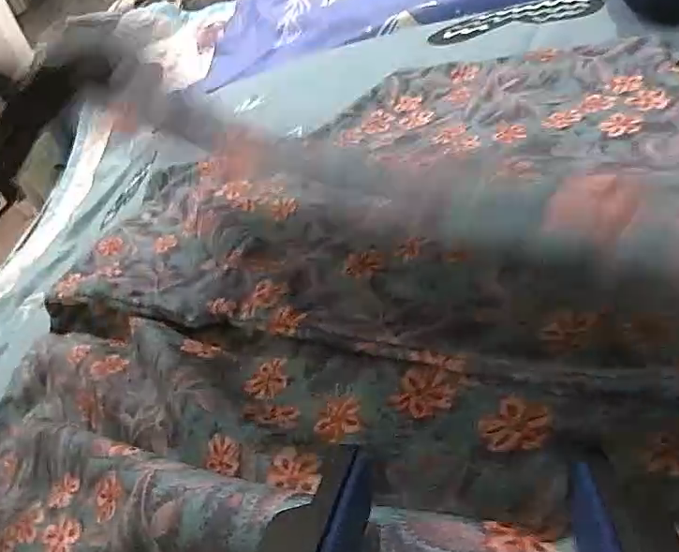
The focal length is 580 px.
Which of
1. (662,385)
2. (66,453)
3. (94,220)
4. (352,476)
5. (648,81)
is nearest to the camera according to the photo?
(352,476)

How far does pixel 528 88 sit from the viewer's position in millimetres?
284

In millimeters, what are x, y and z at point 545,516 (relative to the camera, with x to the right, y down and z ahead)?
(46, 56, 120)

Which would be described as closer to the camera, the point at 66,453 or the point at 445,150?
the point at 66,453

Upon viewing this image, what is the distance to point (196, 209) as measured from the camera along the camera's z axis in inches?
13.67

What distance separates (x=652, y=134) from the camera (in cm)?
21.2

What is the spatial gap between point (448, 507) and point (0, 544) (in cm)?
17.8

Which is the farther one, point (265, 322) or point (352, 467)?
point (265, 322)

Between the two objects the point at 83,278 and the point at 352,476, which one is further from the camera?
the point at 83,278

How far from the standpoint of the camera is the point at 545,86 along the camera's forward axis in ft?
0.917

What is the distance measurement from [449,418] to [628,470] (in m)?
0.052

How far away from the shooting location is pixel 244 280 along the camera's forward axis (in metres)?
0.252

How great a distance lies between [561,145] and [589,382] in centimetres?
13.1

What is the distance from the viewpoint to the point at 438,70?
0.347m

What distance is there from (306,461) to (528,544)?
2.87 inches

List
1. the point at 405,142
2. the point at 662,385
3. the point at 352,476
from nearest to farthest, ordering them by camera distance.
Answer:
the point at 352,476 < the point at 662,385 < the point at 405,142

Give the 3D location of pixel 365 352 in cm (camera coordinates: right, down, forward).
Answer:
(0.8, 2.5, 18.7)

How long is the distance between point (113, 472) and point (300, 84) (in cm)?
39.1

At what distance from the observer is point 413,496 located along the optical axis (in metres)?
0.141

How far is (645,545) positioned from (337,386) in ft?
0.393

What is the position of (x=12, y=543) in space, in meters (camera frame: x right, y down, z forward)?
(-0.132, 0.096, 0.181)

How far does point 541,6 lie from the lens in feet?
1.375

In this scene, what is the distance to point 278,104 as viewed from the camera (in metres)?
0.472
